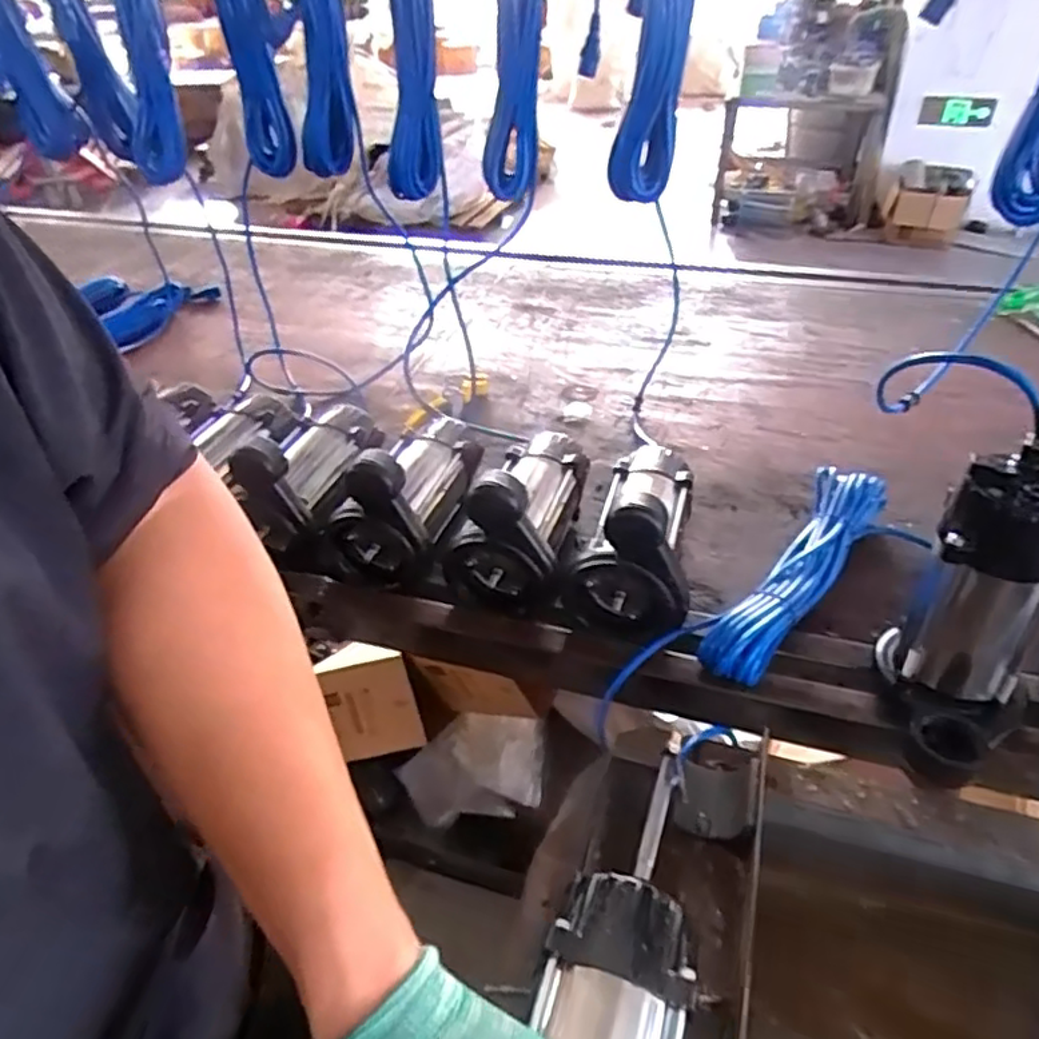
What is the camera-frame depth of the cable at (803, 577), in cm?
77.9
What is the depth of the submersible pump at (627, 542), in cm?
77.9
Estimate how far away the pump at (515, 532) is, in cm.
81.6
